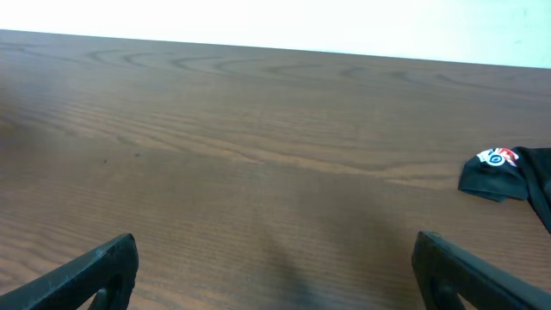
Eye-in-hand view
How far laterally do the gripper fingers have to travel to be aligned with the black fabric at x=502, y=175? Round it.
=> Probably 9 inches to the right.
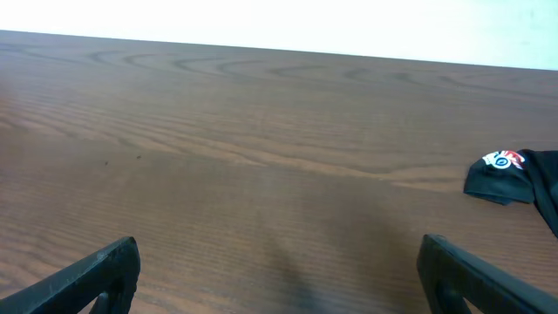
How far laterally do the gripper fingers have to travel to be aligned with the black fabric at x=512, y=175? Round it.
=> Probably 10 inches to the right.
